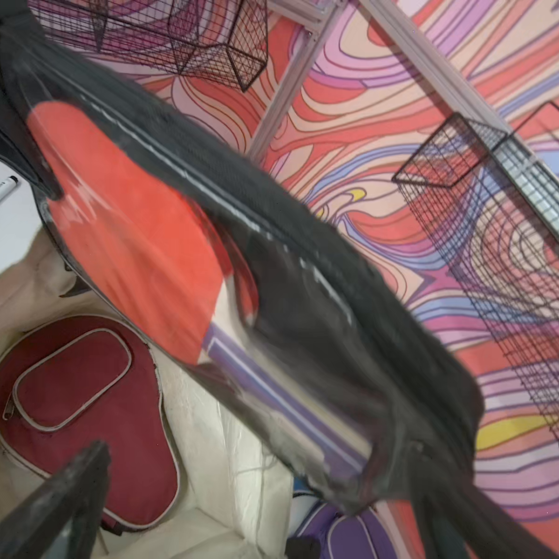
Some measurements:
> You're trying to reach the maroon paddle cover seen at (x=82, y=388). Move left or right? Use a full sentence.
Compared with the jaws, the maroon paddle cover seen at (x=82, y=388) is off to the left.
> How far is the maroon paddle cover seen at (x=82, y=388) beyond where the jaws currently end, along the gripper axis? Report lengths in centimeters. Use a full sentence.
The forward distance from the fingertips along the gripper's pointing direction to the maroon paddle cover seen at (x=82, y=388) is 25.1 centimetres.
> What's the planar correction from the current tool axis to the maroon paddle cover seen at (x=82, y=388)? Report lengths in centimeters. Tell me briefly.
You'd move 23.3 centimetres to the left and 22.3 centimetres down.
